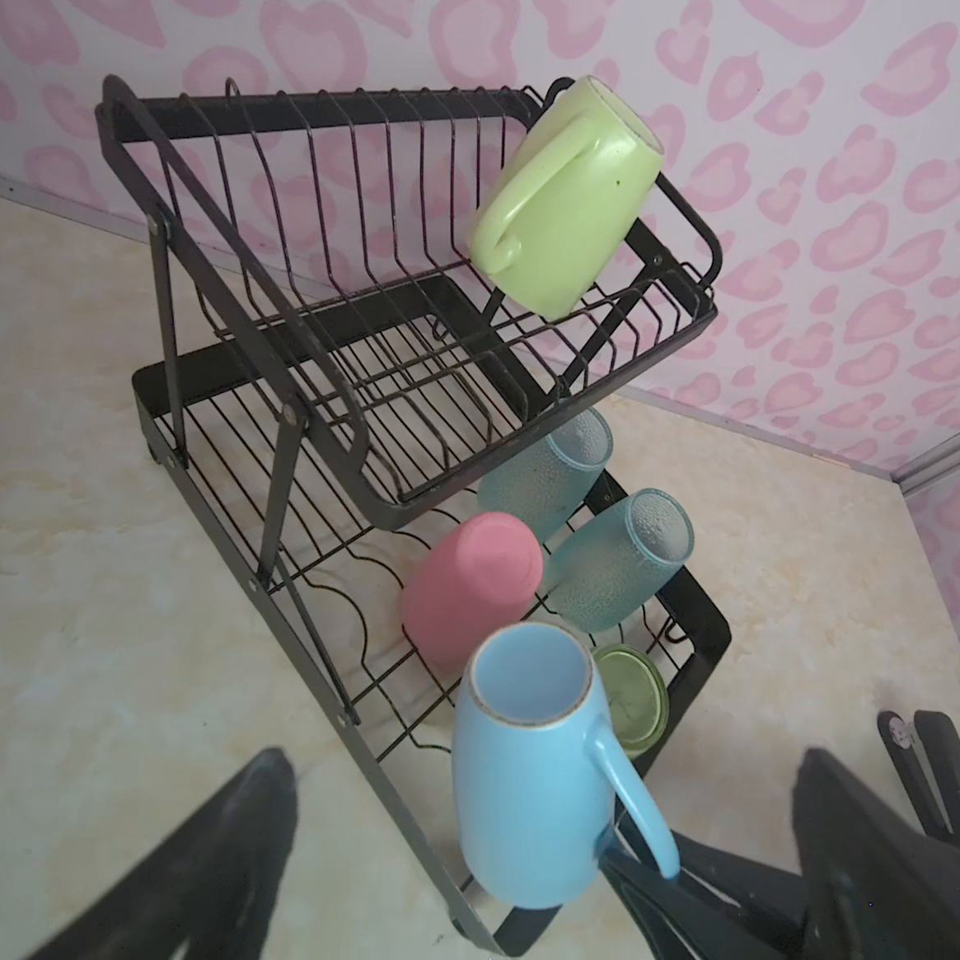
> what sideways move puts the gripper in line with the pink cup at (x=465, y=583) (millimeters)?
left 41mm
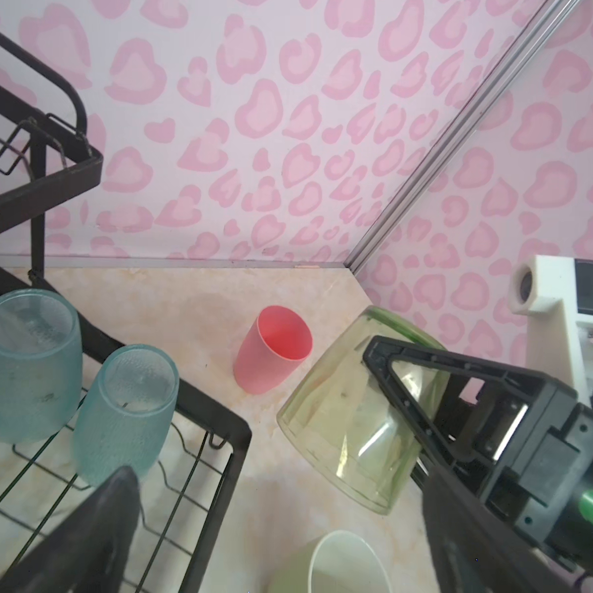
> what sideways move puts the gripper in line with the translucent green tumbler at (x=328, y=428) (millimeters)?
right 30mm
